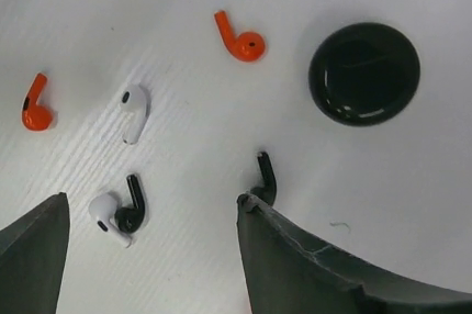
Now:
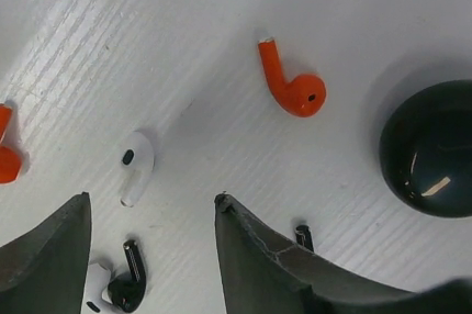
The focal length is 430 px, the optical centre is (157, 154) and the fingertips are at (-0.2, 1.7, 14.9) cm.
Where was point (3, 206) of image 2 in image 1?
[38, 150]
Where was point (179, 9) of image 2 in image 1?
out of view
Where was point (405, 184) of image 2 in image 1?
[328, 103]
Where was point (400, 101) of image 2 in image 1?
[316, 45]
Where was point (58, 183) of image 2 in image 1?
[77, 131]
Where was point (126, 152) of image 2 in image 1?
[124, 94]
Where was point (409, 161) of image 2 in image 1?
[324, 79]
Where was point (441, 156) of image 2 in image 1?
[346, 74]
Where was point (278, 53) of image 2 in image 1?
[227, 19]
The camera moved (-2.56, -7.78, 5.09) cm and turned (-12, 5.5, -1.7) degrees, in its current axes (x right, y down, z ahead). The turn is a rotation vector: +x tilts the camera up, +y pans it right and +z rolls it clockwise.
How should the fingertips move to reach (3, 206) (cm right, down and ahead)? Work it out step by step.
Match in image 1: (38, 150)
Lens distortion: small
Corrected for the turn = (38, 150) rotated by (12, -5.5, 1.7) degrees = (-10, 52)
Shift in y = 52 - 206 = -154 px
Pixels from centre = 52 - 154 = -102 px
Depth = (focal length × move down - pixels from centre × move ahead) / shift = (430 × (-7.78) - (-102) × 5.09) / (-154) = (-3345.4 - (-519.18)) / (-154) = -2826.22 / (-154) = 18.4 cm
Right of the camera = (x - centre x) × depth / focal length = (3 - 157) × 18.4 / 430 = -6.6 cm
Down from the camera = (y - centre y) × depth / focal length = (206 - 154) × 18.4 / 430 = 2.2 cm
From the fingertips = (right, down, depth) - fingertips = (-6.6, 2.2, 18.4) - (-0.2, 1.7, 14.9) = (-6.4, 0.5, 3.5) cm
Between the fingers? no
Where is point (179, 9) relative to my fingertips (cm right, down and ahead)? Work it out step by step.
Match in image 1: out of view, so can't triangulate
Depth by eye ≈ 15.6 cm
Right of the camera = (x - centre x) × depth / focal length = (179 - 157) × 15.6 / 430 = 0.8 cm
Down from the camera = (y - centre y) × depth / focal length = (9 - 154) × 15.6 / 430 = -5.3 cm
From the fingertips = (right, down, depth) - fingertips = (0.8, -5.3, 15.6) - (-0.2, 1.7, 14.9) = (1.0, -7.0, 0.7) cm
Between the fingers? no
